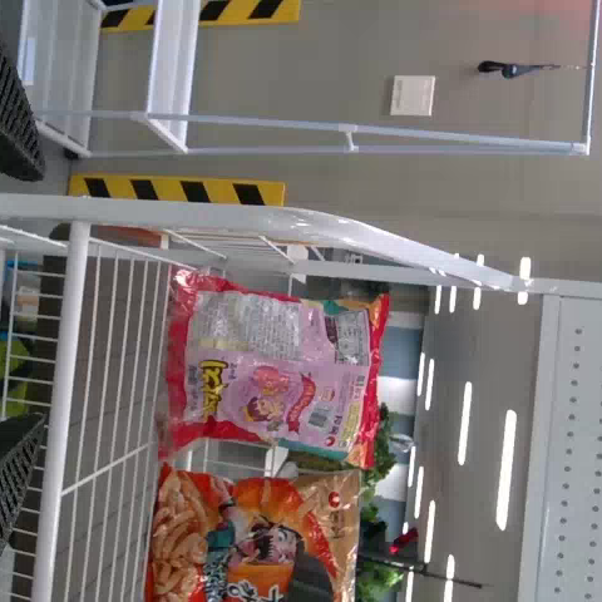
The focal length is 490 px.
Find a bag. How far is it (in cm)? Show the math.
Location: (272, 369)
Endpoints: (169, 362), (375, 380)
Apparent span = √((375 - 169)² + (380 - 362)²) = 207 px
Real span ≈ 20.0 cm
Distance from the camera = focal length · real span / apparent span = 490 · 20.0 / 207 = 47.3 cm
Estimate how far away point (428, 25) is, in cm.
148.3
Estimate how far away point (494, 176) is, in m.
1.41
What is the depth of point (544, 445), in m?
0.46
